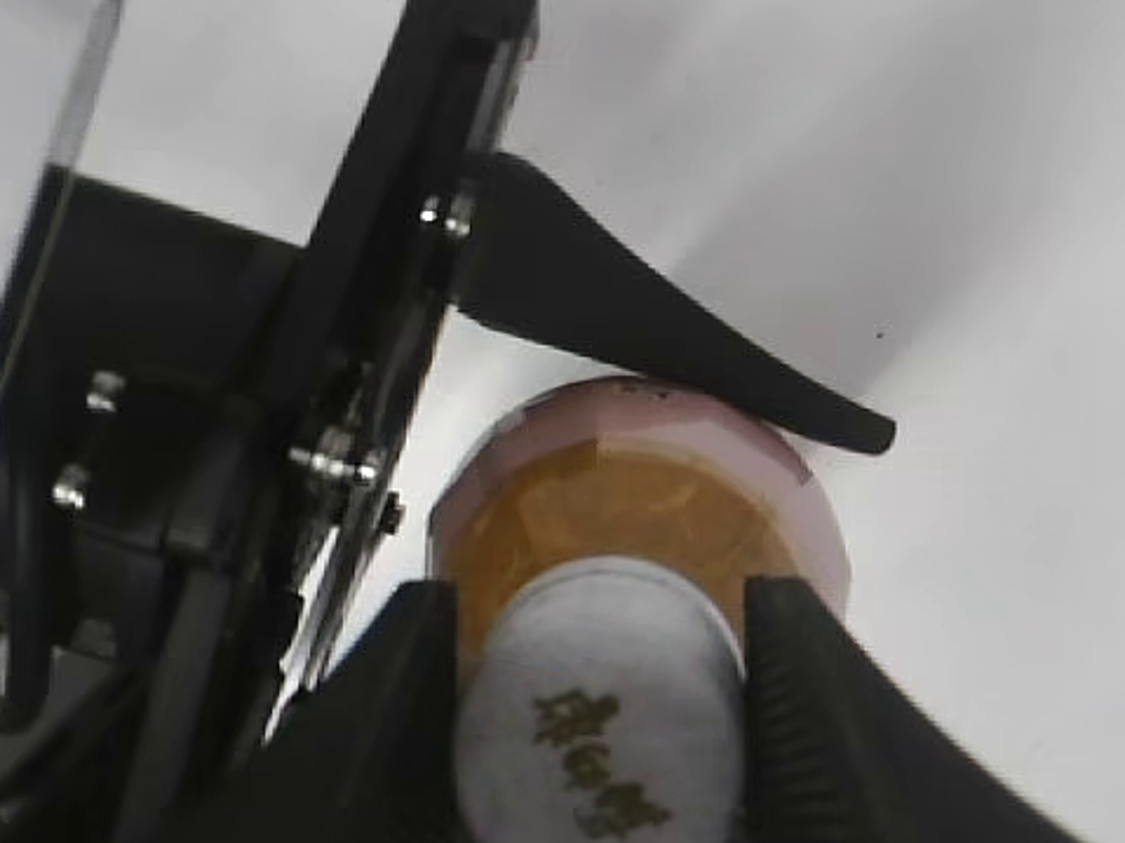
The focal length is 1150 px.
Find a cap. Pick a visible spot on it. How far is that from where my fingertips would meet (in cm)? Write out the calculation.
Where the fingertips would meet: pixel (605, 668), depth: about 12.1 cm
Cap: pixel (597, 738), depth: about 10.7 cm
Forward = object depth - fingertip depth = 10.7 - 12.1 = -1.4 cm
Right of the fingertips: about -0.1 cm
Down from the fingertips: about 0.4 cm
Straight-line distance = sqrt(forward^2 + right^2 + down^2) = sqrt((-1.4)^2 + (-0.1)^2 + 0.4^2) = 1.5 cm
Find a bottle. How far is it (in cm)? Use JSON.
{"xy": [607, 522], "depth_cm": 14.9}
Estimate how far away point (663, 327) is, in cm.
16.9
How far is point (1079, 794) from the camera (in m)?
0.335
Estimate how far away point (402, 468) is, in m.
0.339
